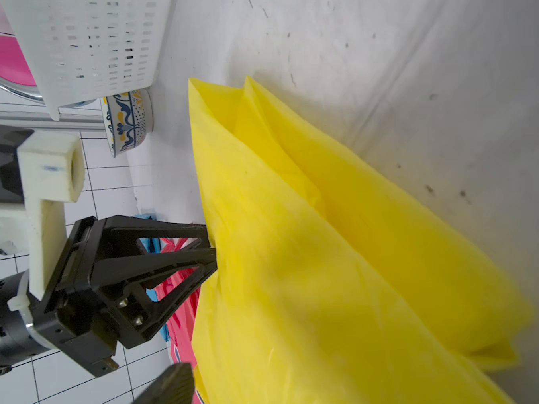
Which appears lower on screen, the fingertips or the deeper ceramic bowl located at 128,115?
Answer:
The fingertips are lower in the 2D image.
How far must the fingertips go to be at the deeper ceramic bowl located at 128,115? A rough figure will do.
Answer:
Approximately 39cm.
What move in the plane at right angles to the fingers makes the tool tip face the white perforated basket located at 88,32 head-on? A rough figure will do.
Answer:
Move 17cm to the left and 12cm up to align with the white perforated basket located at 88,32.
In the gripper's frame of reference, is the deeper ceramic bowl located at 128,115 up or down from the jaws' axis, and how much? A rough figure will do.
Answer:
The gripper's vertical error to the deeper ceramic bowl located at 128,115, expressed in its own frame, is 5cm up.
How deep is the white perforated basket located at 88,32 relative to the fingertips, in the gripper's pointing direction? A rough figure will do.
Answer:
19cm forward.
